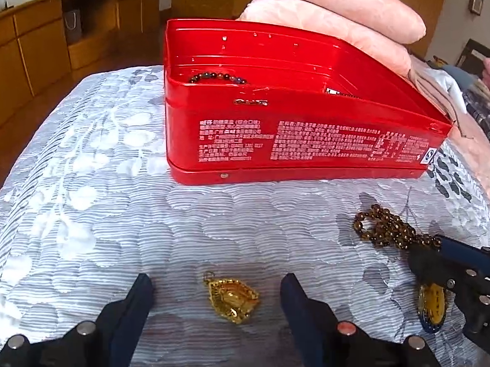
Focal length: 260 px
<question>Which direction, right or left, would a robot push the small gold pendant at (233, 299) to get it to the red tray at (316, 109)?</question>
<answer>right</answer>
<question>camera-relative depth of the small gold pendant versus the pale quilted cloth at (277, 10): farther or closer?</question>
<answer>closer</answer>
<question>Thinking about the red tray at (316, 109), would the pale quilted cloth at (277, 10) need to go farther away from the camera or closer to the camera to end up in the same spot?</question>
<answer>closer</answer>
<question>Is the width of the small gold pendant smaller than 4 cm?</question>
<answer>yes</answer>
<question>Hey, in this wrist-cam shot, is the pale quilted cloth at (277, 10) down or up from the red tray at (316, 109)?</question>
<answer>up</answer>
